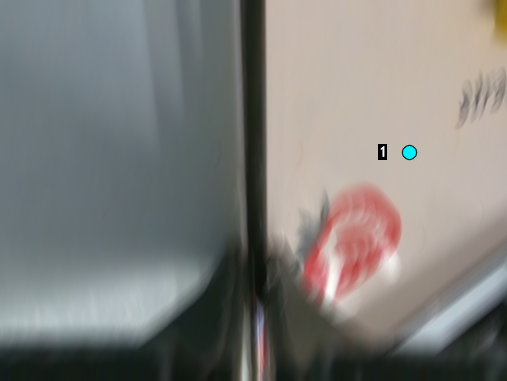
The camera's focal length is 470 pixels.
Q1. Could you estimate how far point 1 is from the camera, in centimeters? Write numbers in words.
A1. Nineteen centimetres

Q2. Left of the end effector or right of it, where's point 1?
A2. Right

